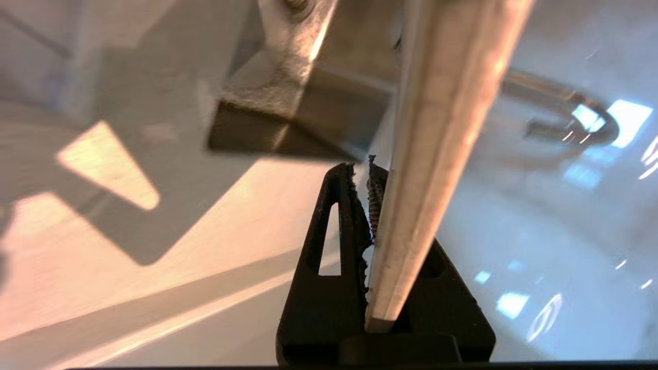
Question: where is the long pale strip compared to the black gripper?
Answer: its lower end is between the black gripper's fingers.

Question: How far off is the point at <548, 91> from whoever took this picture? Use cm. Just the number.
Answer: 56.5

Question: Give me the depth of pixel <613, 166>. Use cm. Just the number.
Answer: 58.0

Question: The point at <153, 287> or pixel <515, 172>, which one's closer?
Answer: point at <153, 287>

Question: Does the camera see pixel <511, 148> from a shorter distance than pixel <198, 143>?
Answer: no

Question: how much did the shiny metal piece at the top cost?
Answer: i can't tell what it cost from a photo.

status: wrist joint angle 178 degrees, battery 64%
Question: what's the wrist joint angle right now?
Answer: 178 degrees

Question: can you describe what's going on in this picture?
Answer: a black gripper is at the bottom, with a long pale strip rising from between its fingers. behind it are blurry metal parts, a light surface with a dark shadow on the left, and a glossy bluish area with bright reflections on the right.

